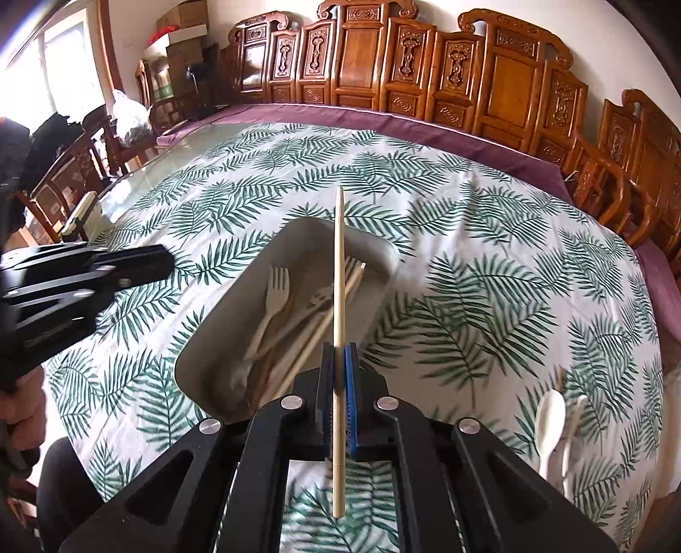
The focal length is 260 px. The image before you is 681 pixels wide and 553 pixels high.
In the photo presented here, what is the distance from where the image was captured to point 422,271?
0.29 metres

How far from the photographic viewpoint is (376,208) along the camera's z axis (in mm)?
360

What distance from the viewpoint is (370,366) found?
22.6 cm

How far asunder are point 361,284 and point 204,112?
1675 millimetres

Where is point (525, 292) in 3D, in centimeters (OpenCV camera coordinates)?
(23.1, 0.6, 26.5)

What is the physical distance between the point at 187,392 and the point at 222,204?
318mm

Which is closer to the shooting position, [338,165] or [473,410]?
[473,410]

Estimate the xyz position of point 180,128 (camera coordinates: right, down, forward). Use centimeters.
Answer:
(-89.3, -89.4, 107.7)

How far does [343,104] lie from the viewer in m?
1.08

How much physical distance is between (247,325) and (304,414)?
0.18 meters

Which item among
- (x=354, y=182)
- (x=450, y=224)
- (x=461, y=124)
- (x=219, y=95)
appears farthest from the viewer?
(x=219, y=95)

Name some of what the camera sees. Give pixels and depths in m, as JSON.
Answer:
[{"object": "tray", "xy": [204, 340], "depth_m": 0.200}, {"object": "chopstick", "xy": [339, 264], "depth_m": 0.146}]

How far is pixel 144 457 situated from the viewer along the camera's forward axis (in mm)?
162

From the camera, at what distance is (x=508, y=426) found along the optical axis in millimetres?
179

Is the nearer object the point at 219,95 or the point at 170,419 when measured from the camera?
the point at 170,419

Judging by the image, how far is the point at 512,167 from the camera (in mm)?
688

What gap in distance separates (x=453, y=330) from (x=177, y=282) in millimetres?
330

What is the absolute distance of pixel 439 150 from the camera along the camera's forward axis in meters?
0.48
